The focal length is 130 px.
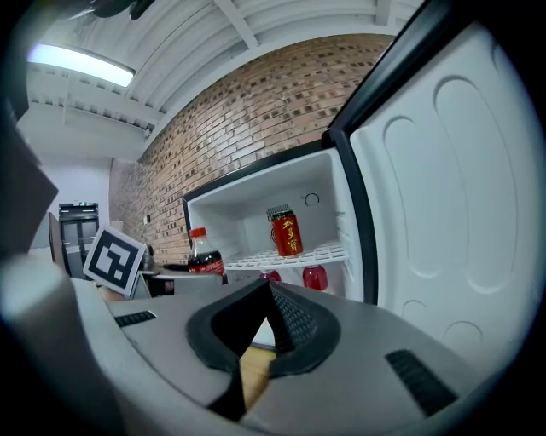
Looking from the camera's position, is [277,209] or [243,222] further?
[243,222]

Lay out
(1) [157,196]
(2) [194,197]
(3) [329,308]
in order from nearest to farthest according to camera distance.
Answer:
(3) [329,308] → (2) [194,197] → (1) [157,196]

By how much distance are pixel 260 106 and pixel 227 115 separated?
0.252m

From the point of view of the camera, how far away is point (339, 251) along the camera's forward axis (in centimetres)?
26.2

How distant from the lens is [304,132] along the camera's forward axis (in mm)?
584

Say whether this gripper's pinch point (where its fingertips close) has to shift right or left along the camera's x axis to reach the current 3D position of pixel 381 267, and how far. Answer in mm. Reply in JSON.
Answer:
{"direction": "right", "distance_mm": 127}

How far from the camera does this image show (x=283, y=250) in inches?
12.08

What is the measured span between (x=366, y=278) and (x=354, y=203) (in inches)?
4.07

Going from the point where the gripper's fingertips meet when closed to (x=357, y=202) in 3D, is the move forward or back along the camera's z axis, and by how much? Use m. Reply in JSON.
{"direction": "forward", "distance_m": 0.036}

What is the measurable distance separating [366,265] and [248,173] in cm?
25.0

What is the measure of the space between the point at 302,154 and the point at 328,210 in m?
0.229

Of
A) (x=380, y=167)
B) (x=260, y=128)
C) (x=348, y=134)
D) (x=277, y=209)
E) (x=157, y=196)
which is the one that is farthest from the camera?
(x=157, y=196)

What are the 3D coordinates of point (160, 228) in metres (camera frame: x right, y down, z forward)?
(-1.152, 0.134, 1.069)

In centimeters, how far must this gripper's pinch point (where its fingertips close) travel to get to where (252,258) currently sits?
28.5

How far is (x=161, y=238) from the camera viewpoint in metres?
1.076

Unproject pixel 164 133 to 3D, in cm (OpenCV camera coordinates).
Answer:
(-120.2, -90.9, 101.6)

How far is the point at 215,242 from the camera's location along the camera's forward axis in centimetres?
37.4

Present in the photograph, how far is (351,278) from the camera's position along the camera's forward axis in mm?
230

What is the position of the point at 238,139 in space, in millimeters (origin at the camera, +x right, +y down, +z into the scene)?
(-215, -470, 710)

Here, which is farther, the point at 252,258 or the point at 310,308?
the point at 252,258

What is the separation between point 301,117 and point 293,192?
19.14 inches

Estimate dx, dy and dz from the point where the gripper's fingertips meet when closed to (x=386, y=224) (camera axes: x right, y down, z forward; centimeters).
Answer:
(12.2, -4.4, 0.1)

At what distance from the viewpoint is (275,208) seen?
0.444m

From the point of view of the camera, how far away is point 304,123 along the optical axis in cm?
57.8

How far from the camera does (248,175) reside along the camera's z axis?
0.814 feet

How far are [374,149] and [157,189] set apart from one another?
5.385ft

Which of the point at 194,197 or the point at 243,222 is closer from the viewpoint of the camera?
the point at 194,197
